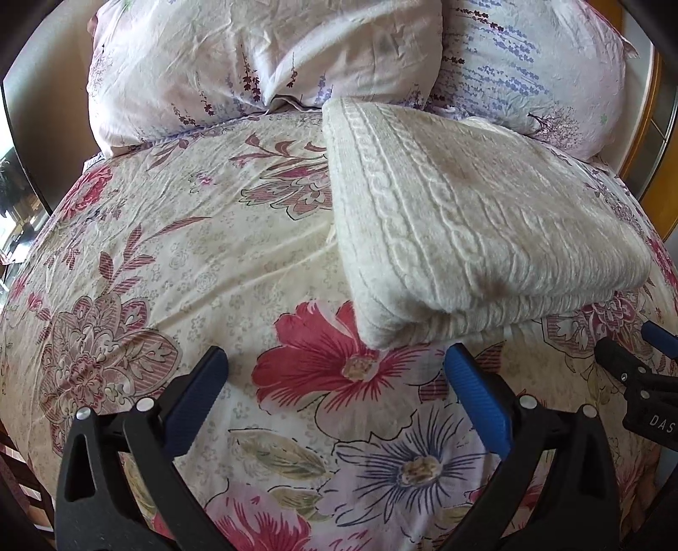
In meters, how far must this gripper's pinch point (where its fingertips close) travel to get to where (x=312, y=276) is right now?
0.037

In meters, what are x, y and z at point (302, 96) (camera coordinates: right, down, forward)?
(-0.043, -0.219, 0.261)

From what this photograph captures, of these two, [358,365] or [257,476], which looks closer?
[257,476]

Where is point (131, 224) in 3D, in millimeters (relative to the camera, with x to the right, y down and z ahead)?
(-178, -45, 170)

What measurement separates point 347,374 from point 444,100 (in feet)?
1.211

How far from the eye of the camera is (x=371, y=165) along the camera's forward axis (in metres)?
0.108

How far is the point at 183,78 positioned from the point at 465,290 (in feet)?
1.128

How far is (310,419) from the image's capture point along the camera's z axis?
0.093 meters

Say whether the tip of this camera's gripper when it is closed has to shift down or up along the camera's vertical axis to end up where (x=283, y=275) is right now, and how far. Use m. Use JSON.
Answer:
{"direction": "up", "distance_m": 0.036}

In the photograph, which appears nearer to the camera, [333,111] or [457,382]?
[457,382]

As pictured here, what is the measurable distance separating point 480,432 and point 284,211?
6.30 inches

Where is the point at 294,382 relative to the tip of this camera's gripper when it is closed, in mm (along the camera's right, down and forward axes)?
(-18, 10, -27)

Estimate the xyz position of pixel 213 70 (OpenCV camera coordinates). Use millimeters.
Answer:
(-142, -236, 201)

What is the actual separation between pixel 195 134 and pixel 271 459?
348 mm

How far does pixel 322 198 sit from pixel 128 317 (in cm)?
14.9

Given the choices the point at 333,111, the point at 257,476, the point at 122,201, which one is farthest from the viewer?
the point at 122,201

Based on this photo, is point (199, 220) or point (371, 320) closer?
point (371, 320)

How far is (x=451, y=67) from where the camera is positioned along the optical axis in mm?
244

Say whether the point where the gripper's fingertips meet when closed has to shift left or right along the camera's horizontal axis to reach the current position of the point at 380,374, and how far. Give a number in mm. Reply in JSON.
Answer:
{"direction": "right", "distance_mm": 19}

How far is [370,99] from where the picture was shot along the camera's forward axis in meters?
0.255

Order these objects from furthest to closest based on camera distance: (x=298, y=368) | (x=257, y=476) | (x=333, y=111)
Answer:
(x=333, y=111) > (x=298, y=368) > (x=257, y=476)

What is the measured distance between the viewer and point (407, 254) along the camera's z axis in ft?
0.272

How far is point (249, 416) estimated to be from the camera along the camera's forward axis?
0.093 meters

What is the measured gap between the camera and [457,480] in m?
0.073

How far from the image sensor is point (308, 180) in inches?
7.41

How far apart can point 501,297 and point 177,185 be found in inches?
10.22

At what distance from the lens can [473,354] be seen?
0.109 metres
